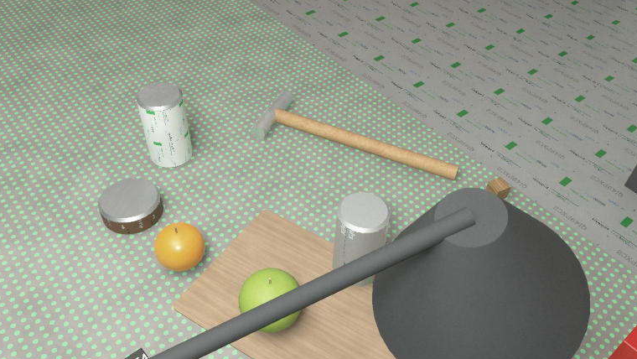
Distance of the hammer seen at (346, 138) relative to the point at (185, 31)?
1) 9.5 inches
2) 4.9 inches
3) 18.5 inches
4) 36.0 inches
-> 3)
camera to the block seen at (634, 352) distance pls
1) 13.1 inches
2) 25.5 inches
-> 2)
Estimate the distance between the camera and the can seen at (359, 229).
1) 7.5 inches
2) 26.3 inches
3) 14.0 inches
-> 2)
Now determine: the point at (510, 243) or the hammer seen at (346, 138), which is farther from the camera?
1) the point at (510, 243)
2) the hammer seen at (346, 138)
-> 2)
